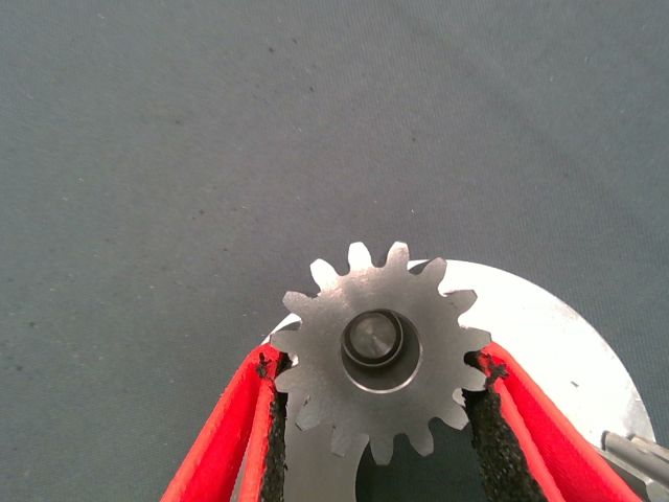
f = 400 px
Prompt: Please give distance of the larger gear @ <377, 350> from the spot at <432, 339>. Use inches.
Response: 0.4 in

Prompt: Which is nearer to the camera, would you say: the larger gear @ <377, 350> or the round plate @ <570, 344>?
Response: the larger gear

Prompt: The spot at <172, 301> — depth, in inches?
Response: 5.1 in

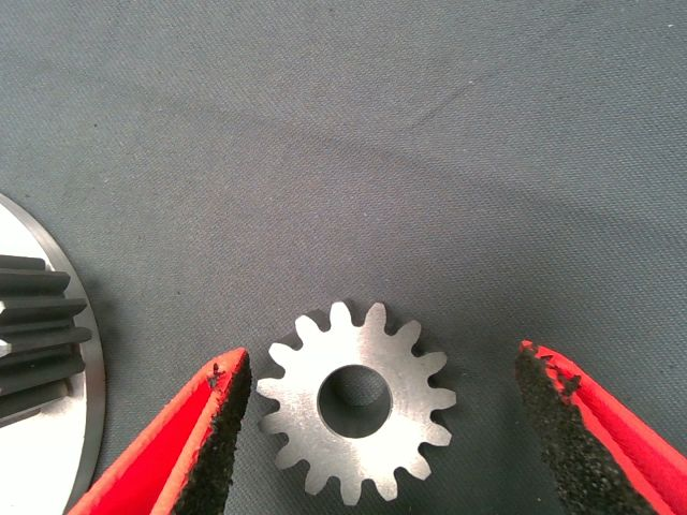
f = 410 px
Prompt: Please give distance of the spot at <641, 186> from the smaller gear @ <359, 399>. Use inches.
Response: 3.9 in

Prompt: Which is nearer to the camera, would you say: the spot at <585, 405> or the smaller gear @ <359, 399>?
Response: the spot at <585, 405>

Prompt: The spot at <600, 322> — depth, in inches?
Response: 4.4 in

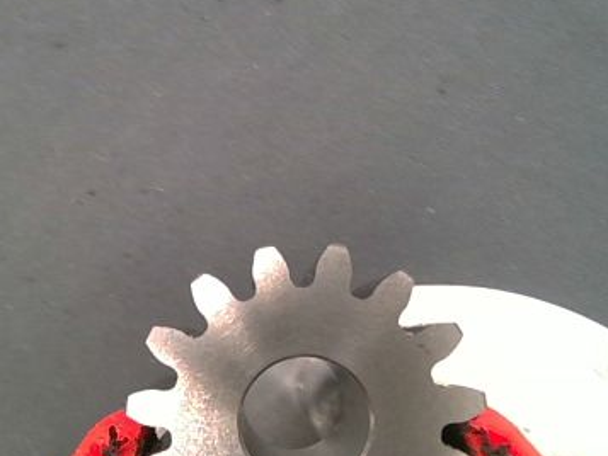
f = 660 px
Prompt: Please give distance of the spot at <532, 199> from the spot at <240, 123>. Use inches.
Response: 2.5 in

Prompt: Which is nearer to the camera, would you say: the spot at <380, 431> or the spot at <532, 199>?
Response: the spot at <380, 431>

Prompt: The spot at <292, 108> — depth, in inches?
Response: 5.4 in

